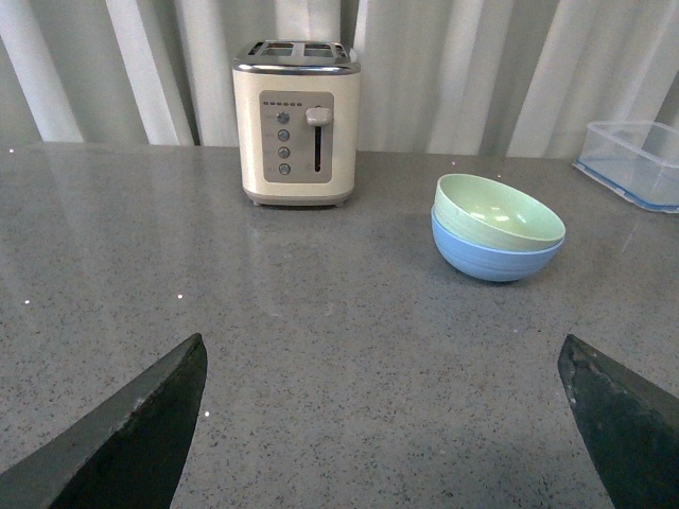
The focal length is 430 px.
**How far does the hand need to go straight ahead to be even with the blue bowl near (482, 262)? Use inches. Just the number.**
11

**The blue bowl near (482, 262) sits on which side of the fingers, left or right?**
right

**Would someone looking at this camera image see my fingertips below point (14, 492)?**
no

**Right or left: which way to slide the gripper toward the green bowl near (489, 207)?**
right

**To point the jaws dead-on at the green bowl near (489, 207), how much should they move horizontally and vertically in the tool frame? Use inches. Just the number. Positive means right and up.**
[7, -5]

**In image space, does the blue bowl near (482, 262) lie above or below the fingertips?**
above

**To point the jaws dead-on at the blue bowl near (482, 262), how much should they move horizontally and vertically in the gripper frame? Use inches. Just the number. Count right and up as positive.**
[5, -5]

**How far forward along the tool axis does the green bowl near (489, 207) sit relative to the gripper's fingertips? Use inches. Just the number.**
15

